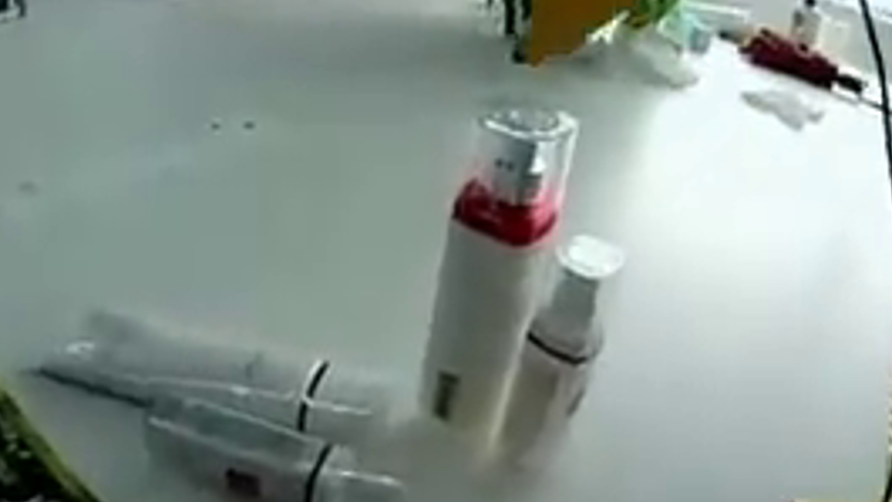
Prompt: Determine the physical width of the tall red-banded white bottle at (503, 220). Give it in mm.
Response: 43 millimeters

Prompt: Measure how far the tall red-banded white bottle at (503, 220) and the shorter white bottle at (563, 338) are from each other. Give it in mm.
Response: 55 millimeters

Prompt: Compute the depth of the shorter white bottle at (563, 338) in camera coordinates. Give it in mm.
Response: 278 millimeters

